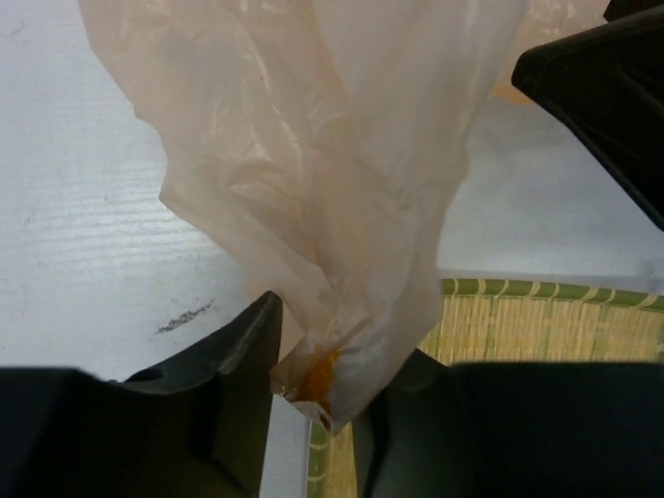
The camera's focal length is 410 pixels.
Tell me how far into the scene pixel (x=507, y=104) sits, measured from the camera.
(1) 12.7 centimetres
(2) 39.7 centimetres
(3) 22.4 centimetres
Answer: (3)
Tell me how far into the scene pixel (x=115, y=204) sits, measured from the camera.
(1) 32.1 centimetres
(2) 55.2 centimetres
(3) 18.7 centimetres
Answer: (3)
Tell me how far into the scene pixel (x=285, y=423) sits, measured from the camera.
(1) 29.1 centimetres
(2) 14.2 centimetres
(3) 41.7 centimetres
(4) 20.4 centimetres
Answer: (4)
Tell me how far into the scene pixel (x=33, y=407) sits, measured from the camera.
Answer: 3.2 centimetres
